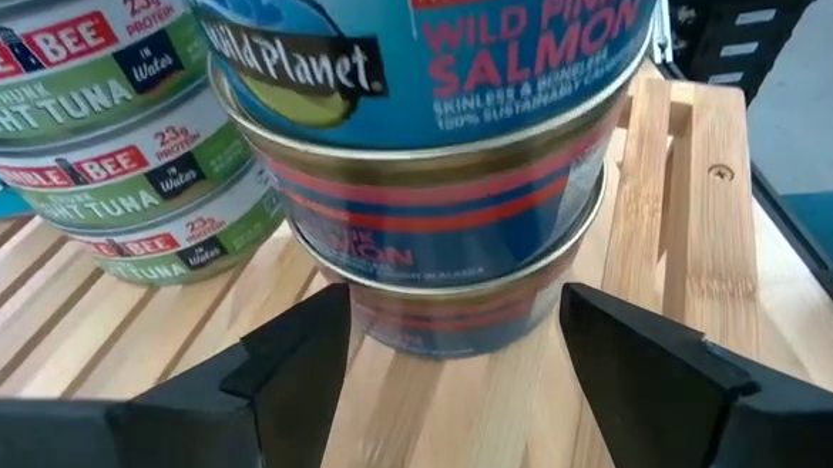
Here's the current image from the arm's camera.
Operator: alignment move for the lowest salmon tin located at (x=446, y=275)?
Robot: Approximately 0.1 in to the left and 0.6 in up.
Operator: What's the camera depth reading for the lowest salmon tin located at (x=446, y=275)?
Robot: That's 3.7 in.
